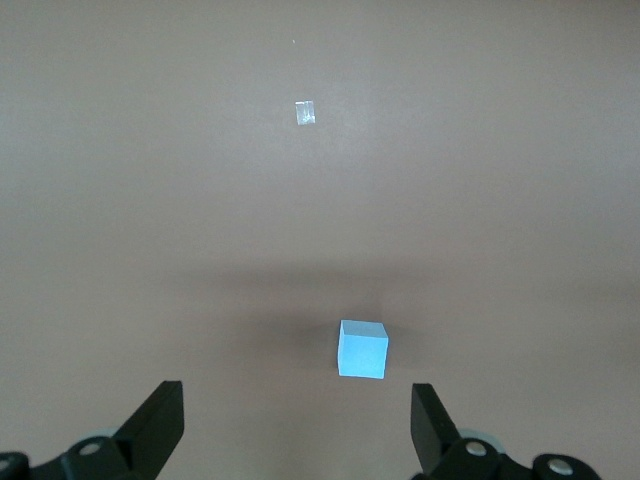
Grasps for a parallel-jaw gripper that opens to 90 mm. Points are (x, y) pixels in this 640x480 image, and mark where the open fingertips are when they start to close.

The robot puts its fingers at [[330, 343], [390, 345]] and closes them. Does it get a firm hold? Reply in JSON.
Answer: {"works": true}

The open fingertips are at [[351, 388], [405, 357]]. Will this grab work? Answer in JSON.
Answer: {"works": false, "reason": "slips"}

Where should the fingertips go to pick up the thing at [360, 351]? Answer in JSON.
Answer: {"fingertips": [[331, 344], [389, 349]]}

